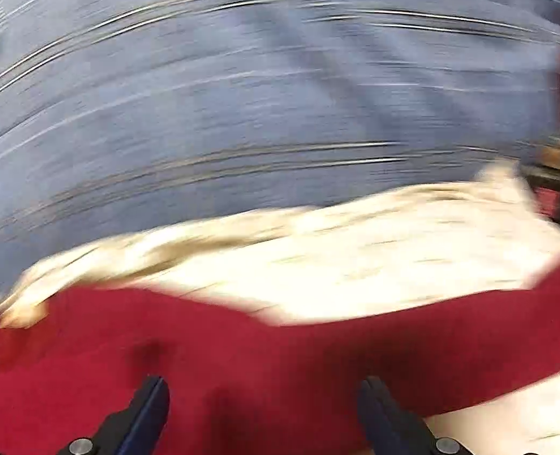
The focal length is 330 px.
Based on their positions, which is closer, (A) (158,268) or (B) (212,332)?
(B) (212,332)

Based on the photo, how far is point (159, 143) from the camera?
0.873 feet

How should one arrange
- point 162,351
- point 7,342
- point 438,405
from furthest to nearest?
point 7,342 → point 162,351 → point 438,405

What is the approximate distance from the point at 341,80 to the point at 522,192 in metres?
0.239

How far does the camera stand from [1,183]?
0.246 m

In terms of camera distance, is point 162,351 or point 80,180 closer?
point 162,351

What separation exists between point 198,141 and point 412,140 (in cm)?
19.2

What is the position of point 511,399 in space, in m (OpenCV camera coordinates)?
(0.136, 0.088, 0.136)

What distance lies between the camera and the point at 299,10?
0.238m

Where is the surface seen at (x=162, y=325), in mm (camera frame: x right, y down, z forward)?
(-78, 63, 203)

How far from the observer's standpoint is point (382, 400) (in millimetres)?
86

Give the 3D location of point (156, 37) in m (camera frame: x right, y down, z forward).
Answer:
(-0.101, -0.171, 0.240)

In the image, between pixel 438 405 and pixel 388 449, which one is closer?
pixel 388 449

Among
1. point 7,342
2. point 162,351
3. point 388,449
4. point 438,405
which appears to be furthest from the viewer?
point 7,342

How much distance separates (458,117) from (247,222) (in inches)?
9.41

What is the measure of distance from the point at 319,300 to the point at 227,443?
0.112m

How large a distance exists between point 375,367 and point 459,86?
29.3 centimetres

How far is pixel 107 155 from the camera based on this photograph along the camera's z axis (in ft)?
0.856

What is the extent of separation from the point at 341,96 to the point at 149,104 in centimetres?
16.1

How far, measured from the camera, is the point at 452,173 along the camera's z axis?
314 millimetres

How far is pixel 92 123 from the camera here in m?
0.252

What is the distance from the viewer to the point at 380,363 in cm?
14.9

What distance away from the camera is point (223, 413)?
0.139 m
